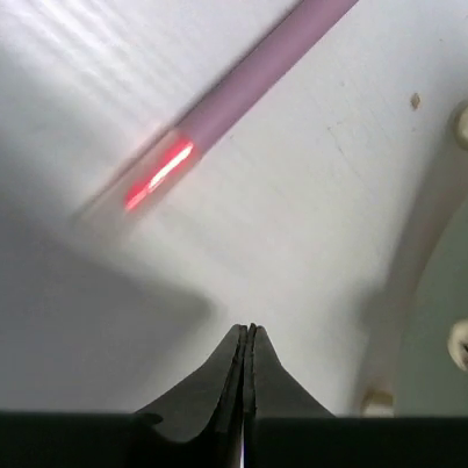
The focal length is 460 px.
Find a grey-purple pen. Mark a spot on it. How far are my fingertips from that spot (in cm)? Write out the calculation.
Where the fingertips would meet: pixel (248, 336), depth ≈ 14.9 cm
Grey-purple pen: pixel (182, 145), depth ≈ 13.9 cm
Ahead = object depth - fingertip depth = 13.9 - 14.9 = -1.0 cm
Right of the fingertips ≈ -2.0 cm
Down from the fingertips ≈ -5.9 cm
Total distance = sqrt(ahead^2 + right^2 + down^2) = sqrt((-1.0)^2 + (-2.0)^2 + (-5.9)^2) = 6.3 cm
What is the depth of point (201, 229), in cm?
15.5
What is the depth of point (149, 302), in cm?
15.6
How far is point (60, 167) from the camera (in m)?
0.123
